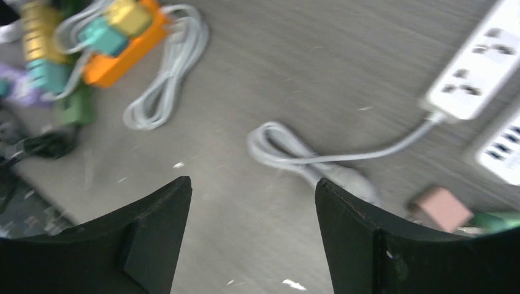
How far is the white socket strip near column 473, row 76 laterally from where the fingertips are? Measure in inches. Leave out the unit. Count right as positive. +9.1
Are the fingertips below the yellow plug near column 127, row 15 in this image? yes
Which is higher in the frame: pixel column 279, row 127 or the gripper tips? pixel column 279, row 127
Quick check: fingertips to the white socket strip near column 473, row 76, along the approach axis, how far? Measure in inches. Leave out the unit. 6.0
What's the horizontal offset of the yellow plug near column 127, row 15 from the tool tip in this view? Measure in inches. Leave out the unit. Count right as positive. -6.5
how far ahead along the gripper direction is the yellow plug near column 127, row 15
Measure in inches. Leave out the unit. 10.9
